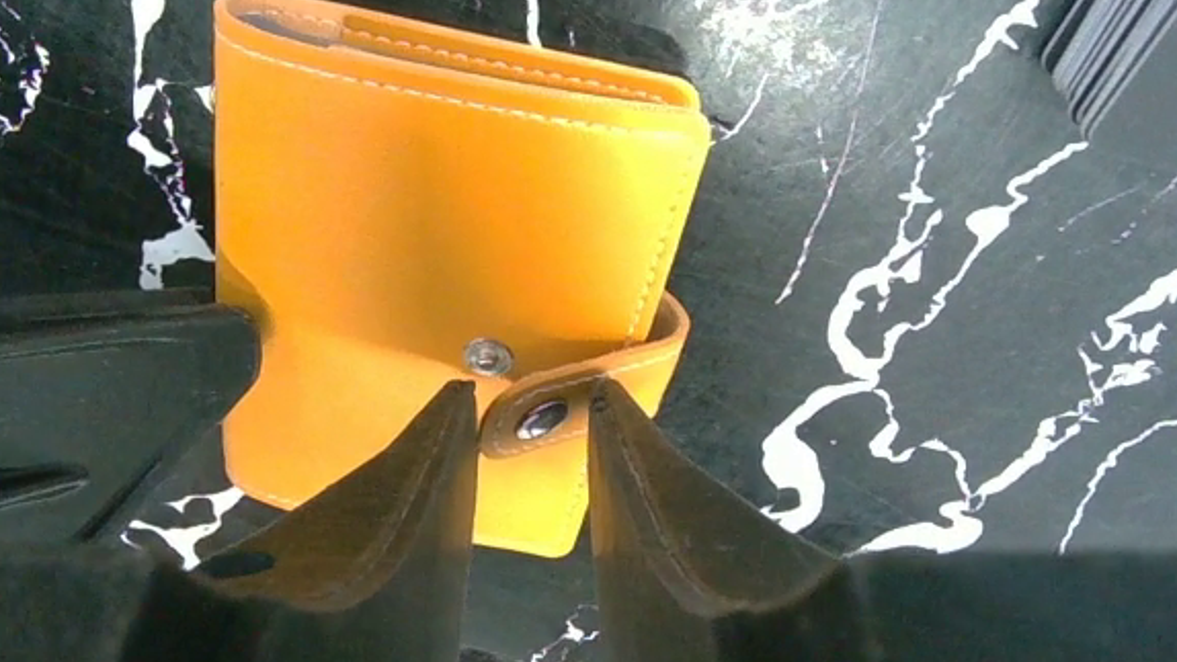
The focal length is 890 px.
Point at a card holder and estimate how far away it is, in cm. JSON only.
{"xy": [458, 171], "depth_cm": 13.4}
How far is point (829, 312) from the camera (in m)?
0.17
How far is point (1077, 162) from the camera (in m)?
0.15
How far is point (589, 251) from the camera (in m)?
0.14
